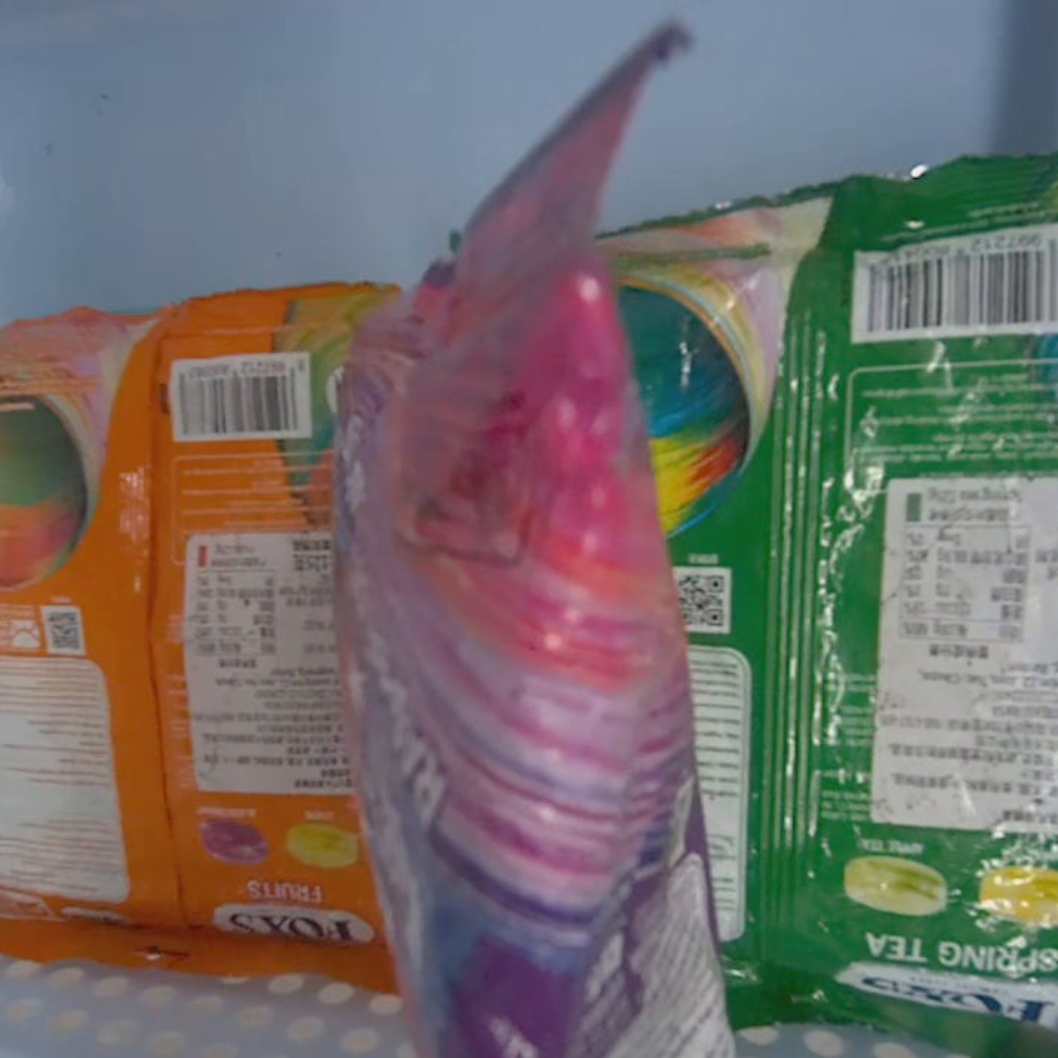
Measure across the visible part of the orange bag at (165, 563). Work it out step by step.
True size ≈ 15.8 cm
Opposite edges: (164, 308), (168, 967)
Size in pixels = √((168 − 164)² + (967 − 308)²) = 659 px
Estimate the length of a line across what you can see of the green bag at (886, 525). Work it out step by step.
True size ≈ 15.1 cm
Opposite edges: (830, 1022), (926, 172)
Size in pixels = √((926 − 830)² + (1022 − 172)²) = 855 px
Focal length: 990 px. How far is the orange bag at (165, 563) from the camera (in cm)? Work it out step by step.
Depth = focal length × true size / size in pixels = 990 × 15.8 / 659 = 23.7 cm
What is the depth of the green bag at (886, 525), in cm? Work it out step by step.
Depth = focal length × true size / size in pixels = 990 × 15.1 / 855 = 17.5 cm
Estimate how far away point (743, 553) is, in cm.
18.8
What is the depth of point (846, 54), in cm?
20.3
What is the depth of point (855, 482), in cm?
18.0
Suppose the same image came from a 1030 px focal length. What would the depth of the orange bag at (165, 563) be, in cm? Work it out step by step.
Depth = focal length × true size / size in pixels = 1030 × 15.8 / 659 = 24.7 cm
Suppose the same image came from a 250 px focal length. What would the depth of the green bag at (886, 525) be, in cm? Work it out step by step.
Depth = focal length × true size / size in pixels = 250 × 15.1 / 855 = 4.4 cm
